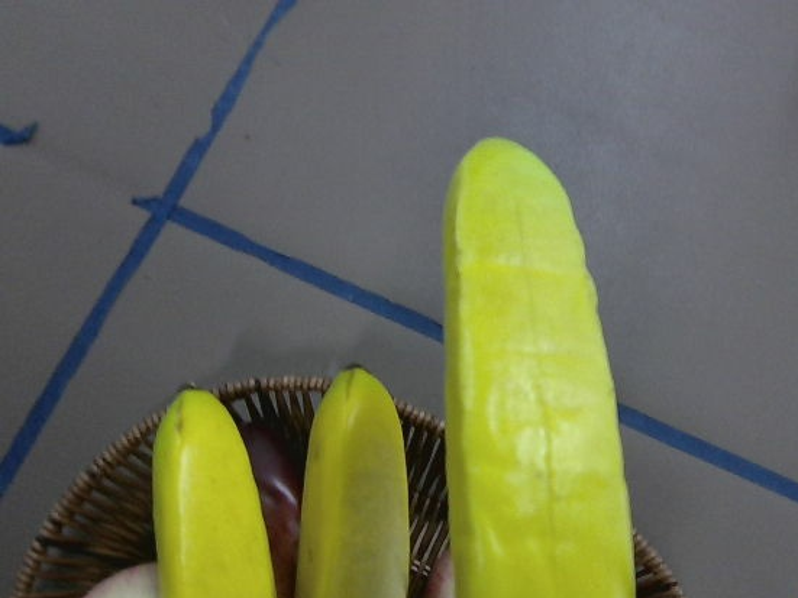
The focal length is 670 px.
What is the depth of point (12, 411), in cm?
33.7
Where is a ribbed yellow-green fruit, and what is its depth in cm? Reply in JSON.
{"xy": [542, 536], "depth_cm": 11.9}
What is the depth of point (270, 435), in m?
0.30
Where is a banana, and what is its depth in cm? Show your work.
Location: (352, 565)
Endpoints: (302, 528), (408, 540)
Span in the image = √((408 − 302)² + (540 − 528)²) = 107 px
Actual span ≈ 3.9 cm
Depth = focal length × actual span ÷ span in the image = 670 × 3.9 ÷ 107 = 24.4 cm
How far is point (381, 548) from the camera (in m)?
0.24
